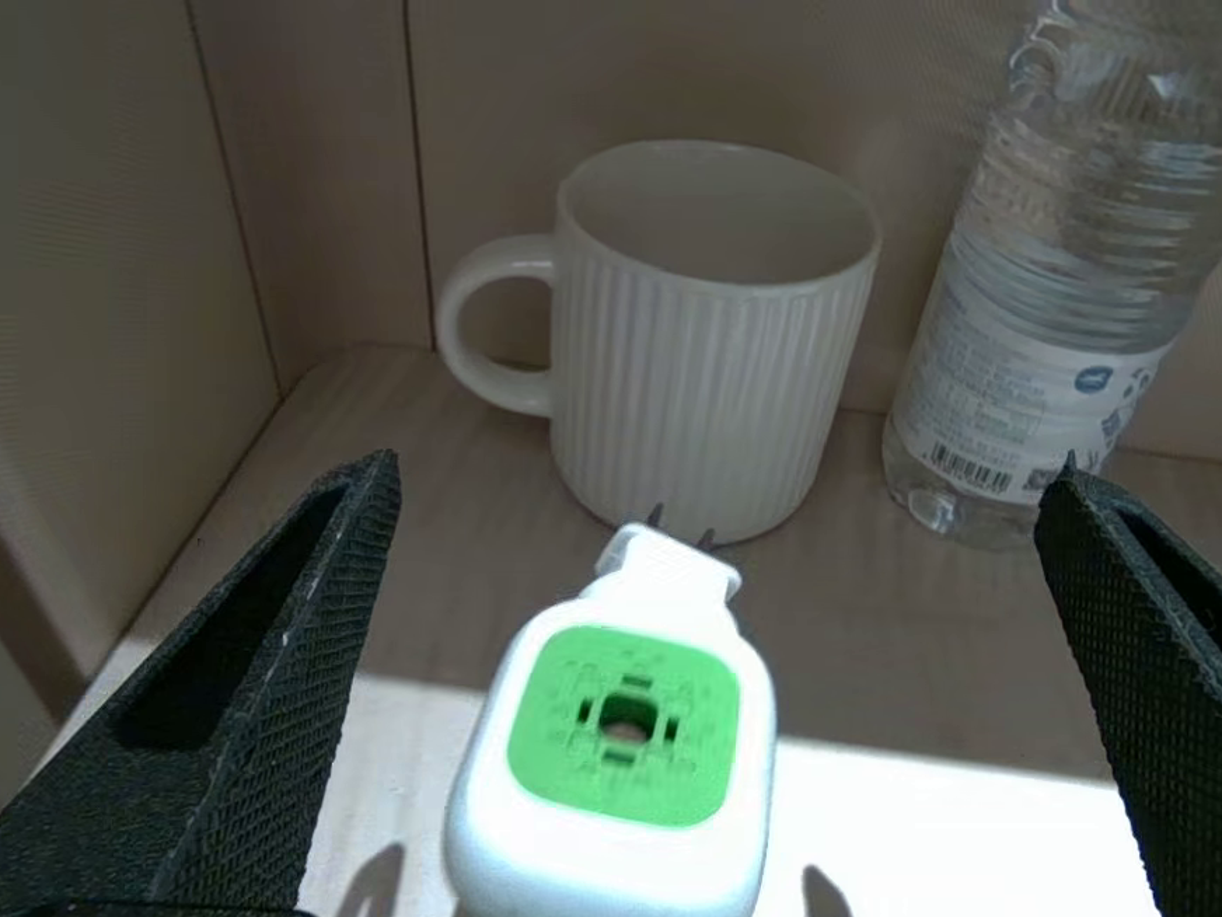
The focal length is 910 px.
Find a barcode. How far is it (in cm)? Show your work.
Position in the image: (973, 469)
Edges: (930, 453), (1006, 486)
Apparent size = sqrt((1006 - 930)^2 + (486 - 453)^2) = 83 px
Actual size ≈ 2.6 cm
Distance = focal length * actual size / apparent size = 910 * 2.6 / 83 = 28.5 cm
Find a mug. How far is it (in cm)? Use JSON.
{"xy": [702, 338], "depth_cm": 24.7}
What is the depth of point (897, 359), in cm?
33.7
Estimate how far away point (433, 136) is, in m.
0.300
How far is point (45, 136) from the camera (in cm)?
19.6
